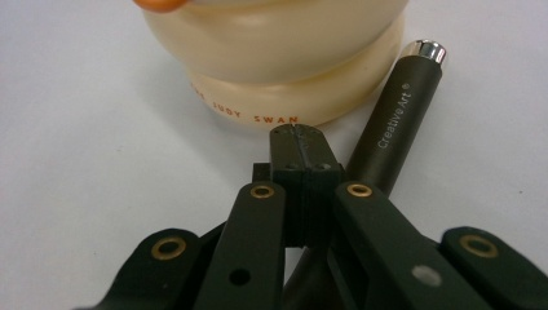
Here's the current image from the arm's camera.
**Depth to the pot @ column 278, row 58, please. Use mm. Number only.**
85

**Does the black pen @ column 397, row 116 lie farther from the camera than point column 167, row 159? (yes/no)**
no

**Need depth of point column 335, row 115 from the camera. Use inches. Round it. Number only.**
5

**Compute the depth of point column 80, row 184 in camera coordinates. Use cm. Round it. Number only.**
14

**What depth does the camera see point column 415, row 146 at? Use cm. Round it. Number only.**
12

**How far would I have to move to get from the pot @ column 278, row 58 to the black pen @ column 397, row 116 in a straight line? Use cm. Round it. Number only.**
5

